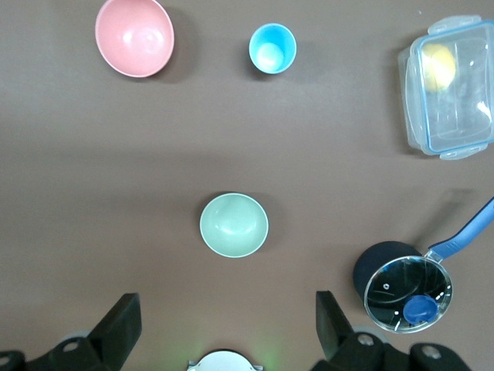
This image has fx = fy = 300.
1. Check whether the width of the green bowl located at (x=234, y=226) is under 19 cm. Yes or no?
Yes
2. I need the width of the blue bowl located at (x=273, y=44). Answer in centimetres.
8.1 cm, roughly.
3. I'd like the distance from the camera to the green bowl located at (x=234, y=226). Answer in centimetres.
It's 64.1 cm away.
